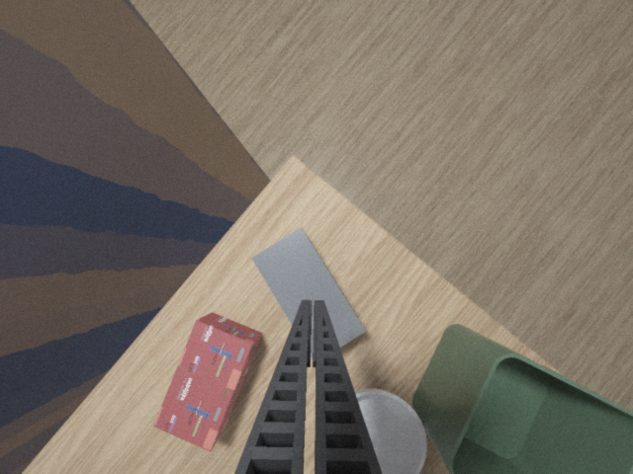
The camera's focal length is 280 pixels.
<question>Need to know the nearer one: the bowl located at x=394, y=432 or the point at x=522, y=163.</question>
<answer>It looks like the bowl located at x=394, y=432 is nearer.</answer>
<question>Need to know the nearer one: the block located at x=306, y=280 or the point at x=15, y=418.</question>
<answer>It looks like the block located at x=306, y=280 is nearer.</answer>
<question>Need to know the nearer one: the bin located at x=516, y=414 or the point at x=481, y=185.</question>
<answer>It looks like the bin located at x=516, y=414 is nearer.</answer>
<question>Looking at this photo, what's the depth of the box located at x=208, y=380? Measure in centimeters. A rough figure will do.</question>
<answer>It's about 24 cm away.</answer>
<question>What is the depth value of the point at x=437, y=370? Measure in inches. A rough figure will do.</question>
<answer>I'd estimate 10 in.</answer>
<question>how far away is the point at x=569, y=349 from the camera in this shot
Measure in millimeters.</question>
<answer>Depth: 1068 mm.</answer>
